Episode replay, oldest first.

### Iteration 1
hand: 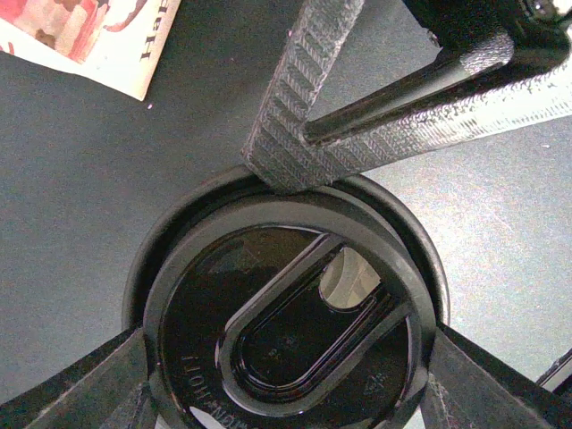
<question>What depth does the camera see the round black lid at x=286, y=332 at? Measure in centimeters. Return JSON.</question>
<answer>{"estimate_cm": 8.6}</answer>
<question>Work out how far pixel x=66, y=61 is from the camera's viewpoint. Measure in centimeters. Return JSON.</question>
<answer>{"estimate_cm": 15.0}</answer>
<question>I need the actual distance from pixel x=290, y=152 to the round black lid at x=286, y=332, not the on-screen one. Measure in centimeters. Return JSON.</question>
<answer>{"estimate_cm": 4.4}</answer>
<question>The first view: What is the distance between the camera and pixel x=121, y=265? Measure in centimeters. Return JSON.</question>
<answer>{"estimate_cm": 17.1}</answer>

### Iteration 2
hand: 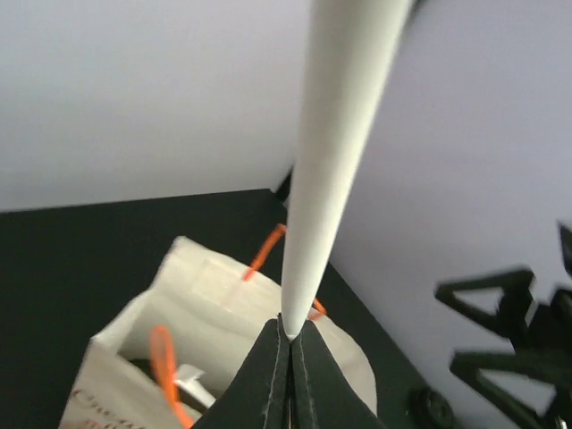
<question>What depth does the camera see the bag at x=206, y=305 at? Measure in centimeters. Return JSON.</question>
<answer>{"estimate_cm": 35.1}</answer>
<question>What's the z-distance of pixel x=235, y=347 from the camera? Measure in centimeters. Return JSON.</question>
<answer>{"estimate_cm": 37.7}</answer>
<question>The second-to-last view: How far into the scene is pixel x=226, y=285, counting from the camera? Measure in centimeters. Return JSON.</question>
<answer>{"estimate_cm": 7.9}</answer>
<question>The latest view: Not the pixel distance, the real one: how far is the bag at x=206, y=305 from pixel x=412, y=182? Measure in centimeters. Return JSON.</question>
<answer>{"estimate_cm": 58.7}</answer>
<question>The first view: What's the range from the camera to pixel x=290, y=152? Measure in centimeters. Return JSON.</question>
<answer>{"estimate_cm": 6.9}</answer>
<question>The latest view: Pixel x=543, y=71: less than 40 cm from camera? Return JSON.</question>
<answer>{"estimate": false}</answer>
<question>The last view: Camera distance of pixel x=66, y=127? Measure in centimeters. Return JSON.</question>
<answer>{"estimate_cm": 50.0}</answer>
